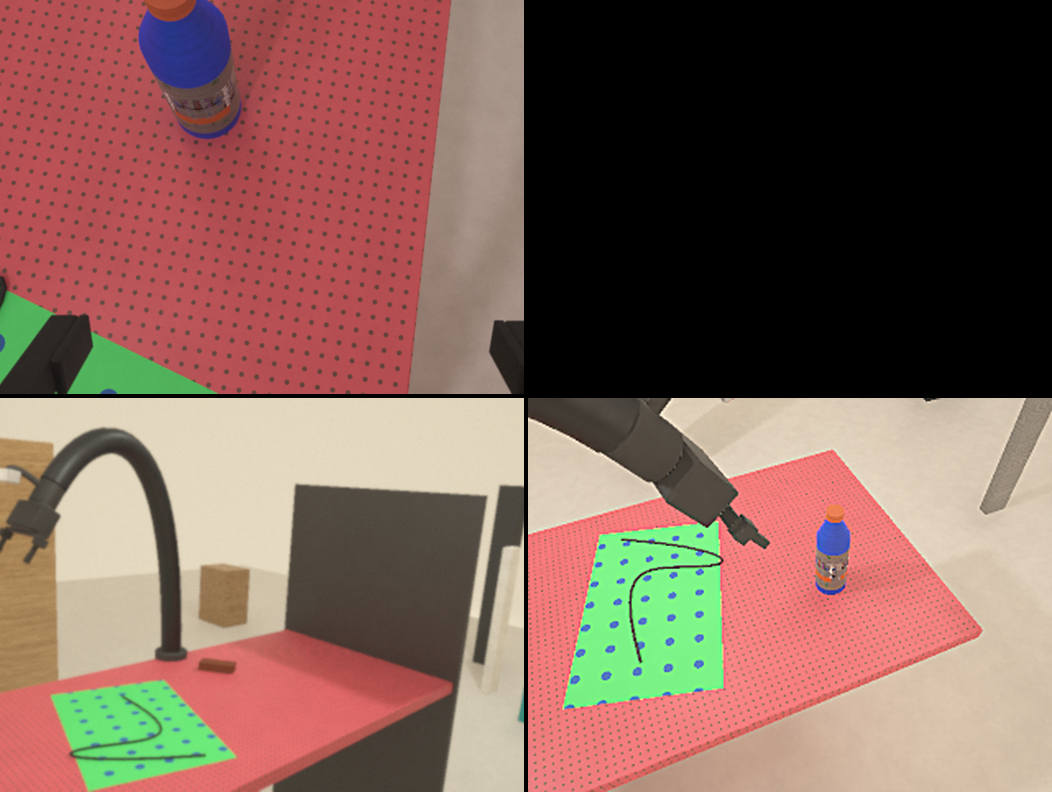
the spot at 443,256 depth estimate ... 1110 mm.
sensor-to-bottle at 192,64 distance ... 350 mm.
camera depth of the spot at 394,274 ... 454 mm.
